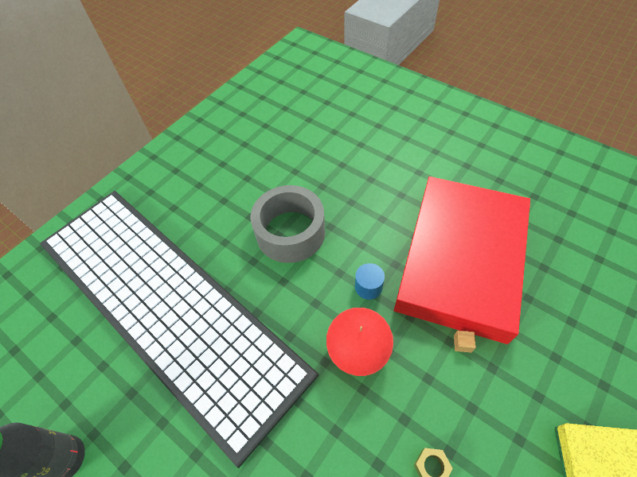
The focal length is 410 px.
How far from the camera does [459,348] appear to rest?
493mm

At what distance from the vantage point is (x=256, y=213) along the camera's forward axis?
57.0cm

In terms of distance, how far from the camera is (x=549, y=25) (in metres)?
2.022

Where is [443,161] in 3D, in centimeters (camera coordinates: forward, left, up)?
(66.9, -20.3, 12.5)

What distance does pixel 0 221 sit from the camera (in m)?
1.513

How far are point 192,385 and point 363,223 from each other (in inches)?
12.49

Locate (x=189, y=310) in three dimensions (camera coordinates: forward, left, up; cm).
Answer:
(52.9, 16.6, -9.3)

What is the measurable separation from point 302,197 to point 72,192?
1.126 metres

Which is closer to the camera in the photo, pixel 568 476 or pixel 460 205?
pixel 568 476

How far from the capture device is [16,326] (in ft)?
1.793

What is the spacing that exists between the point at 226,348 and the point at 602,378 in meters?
0.446

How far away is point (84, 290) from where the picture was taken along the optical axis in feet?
1.821

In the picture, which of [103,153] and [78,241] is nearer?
[78,241]

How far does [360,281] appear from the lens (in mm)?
524

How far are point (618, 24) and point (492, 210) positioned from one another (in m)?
2.134

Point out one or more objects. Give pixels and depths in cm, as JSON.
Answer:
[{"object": "keyboard", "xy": [182, 325], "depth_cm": 51.9}, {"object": "box", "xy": [467, 260], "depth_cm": 52.7}, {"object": "block", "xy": [464, 341], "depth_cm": 48.9}]

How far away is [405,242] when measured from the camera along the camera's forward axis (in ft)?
1.934

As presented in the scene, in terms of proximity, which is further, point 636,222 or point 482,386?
point 636,222
